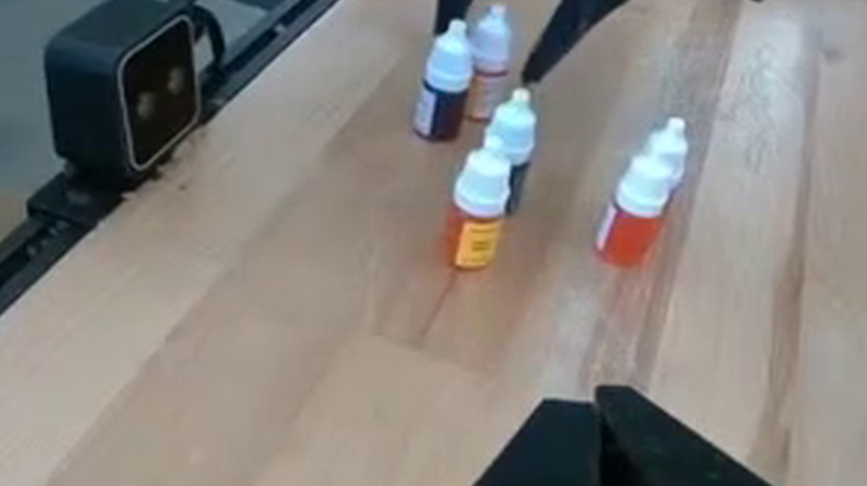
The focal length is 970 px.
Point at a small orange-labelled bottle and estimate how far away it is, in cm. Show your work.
Location: (479, 207)
Edge pixels: (466, 268), (492, 138)
Apparent size = √((492 − 466)² + (268 − 138)²) = 133 px
Actual size ≈ 4.5 cm
Distance = focal length × actual size ÷ apparent size = 970 × 4.5 ÷ 133 = 32.8 cm
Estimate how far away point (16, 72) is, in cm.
168.5
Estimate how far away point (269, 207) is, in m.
0.332
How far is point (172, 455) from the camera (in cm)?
25.3
